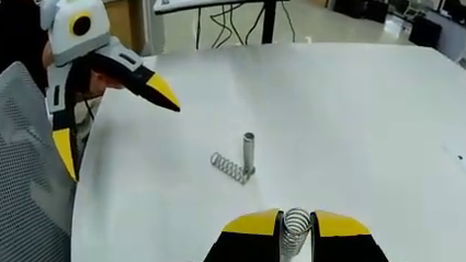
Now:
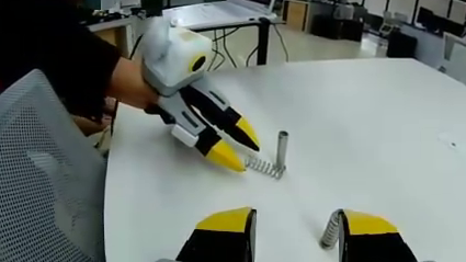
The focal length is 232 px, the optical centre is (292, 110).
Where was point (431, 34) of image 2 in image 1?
[456, 24]
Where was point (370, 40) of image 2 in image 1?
[394, 22]
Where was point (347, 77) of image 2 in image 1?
[355, 63]
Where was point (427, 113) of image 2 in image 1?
[437, 115]
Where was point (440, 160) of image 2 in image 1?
[440, 176]
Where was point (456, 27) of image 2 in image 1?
out of view
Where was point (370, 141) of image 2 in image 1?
[363, 145]
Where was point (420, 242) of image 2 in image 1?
out of view
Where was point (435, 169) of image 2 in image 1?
[433, 187]
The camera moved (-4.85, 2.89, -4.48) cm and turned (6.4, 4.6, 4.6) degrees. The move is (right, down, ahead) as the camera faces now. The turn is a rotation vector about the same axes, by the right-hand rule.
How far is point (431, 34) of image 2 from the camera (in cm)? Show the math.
Same point in image 1: (456, 24)
Lens distortion: too large to triangulate
Depth by eye ≈ 367.4 cm
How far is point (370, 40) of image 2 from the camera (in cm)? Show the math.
Same point in image 1: (394, 22)
Lens distortion: too large to triangulate
Depth by eye ≈ 523.8 cm
